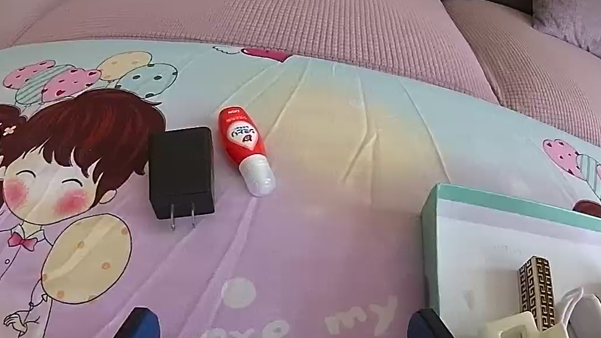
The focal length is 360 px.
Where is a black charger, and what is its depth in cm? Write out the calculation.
Position in the image: (182, 172)
Edges: (148, 174), (214, 172)
Apparent span = √((214 − 148)² + (174 − 172)²) = 66 px
Actual span ≈ 4.1 cm
Distance from the camera = focal length × actual span / apparent span = 360 × 4.1 / 66 = 22.4 cm
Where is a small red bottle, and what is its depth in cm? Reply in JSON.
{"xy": [246, 150], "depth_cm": 23.4}
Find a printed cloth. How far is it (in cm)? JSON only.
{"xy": [283, 260], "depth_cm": 20.8}
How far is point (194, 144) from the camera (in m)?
0.219
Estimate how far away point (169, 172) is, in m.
0.208
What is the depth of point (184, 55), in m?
0.332
